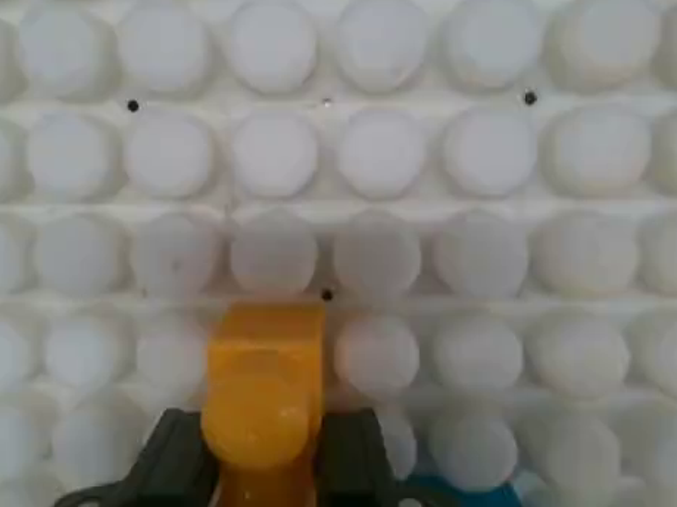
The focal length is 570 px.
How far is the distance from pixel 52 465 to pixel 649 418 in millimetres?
201

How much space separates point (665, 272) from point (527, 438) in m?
0.07

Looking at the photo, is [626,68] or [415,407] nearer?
[626,68]

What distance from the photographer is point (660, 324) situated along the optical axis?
0.583 feet

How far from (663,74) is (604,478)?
12.4 cm

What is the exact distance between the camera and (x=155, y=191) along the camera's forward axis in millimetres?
171

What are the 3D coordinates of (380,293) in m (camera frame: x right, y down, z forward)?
(0.013, 0.012, 0.176)

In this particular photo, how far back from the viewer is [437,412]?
18.8 cm

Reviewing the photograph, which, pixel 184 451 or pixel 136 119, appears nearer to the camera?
pixel 184 451

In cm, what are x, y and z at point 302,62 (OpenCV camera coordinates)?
(-1.0, -5.5, 16.3)

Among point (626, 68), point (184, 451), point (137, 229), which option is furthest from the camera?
point (137, 229)

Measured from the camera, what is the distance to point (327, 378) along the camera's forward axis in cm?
18.5

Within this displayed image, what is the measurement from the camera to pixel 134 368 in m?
0.19

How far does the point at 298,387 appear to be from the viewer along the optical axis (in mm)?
128

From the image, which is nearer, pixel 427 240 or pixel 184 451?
pixel 184 451

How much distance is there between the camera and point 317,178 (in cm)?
17.7

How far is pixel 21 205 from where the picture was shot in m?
0.18

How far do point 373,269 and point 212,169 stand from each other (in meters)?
0.06

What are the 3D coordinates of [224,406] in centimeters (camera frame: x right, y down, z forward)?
(-2.5, 3.3, 12.2)

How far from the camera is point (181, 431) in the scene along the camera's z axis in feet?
0.43

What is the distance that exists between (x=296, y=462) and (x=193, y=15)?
0.412 ft

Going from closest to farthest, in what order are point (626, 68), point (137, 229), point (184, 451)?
1. point (184, 451)
2. point (626, 68)
3. point (137, 229)
